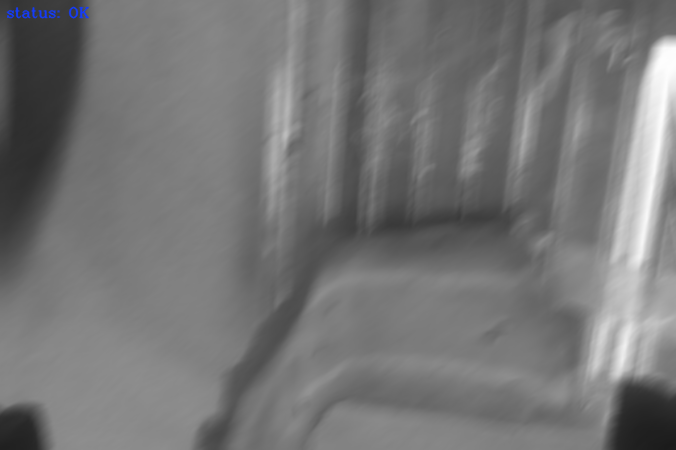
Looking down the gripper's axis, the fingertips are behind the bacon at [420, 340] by six centimetres.
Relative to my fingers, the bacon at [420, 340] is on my right.
